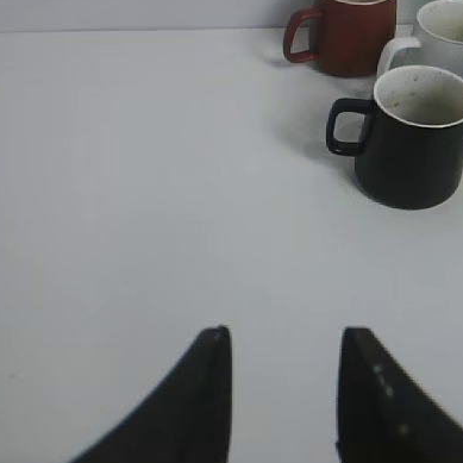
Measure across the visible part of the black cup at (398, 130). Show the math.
Actual span: about 11.5 cm
Endpoints: (382, 203), (413, 66)
Span in the image = sqrt((413 - 382)^2 + (203 - 66)^2) = 140 px
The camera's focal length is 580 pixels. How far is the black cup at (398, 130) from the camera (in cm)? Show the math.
Distance = focal length * actual span / span in the image = 580 * 11.5 / 140 = 47.6 cm
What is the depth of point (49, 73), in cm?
61.2
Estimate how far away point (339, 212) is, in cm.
48.2
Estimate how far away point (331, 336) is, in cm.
40.2
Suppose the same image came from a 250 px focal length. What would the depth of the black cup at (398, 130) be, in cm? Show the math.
Distance = focal length * actual span / span in the image = 250 * 11.5 / 140 = 20.5 cm
